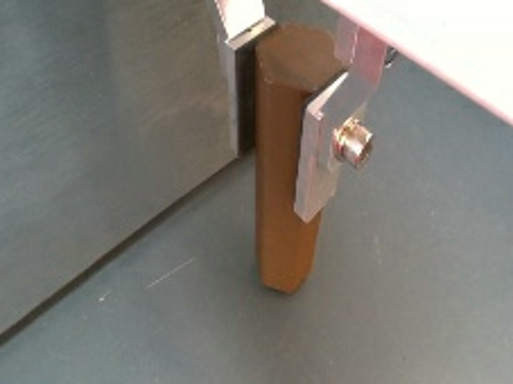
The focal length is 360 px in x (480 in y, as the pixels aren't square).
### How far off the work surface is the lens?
about 18.0 cm

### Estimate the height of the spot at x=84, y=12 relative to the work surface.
about 7.6 cm

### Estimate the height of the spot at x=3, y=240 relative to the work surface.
about 3.1 cm

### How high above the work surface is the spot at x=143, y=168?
about 2.5 cm

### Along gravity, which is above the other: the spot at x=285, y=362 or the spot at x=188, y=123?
the spot at x=188, y=123

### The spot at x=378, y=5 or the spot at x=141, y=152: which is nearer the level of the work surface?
the spot at x=141, y=152

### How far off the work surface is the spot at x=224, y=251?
about 0.0 cm

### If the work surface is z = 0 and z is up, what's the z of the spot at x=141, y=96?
about 4.6 cm

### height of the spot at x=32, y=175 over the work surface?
about 4.3 cm

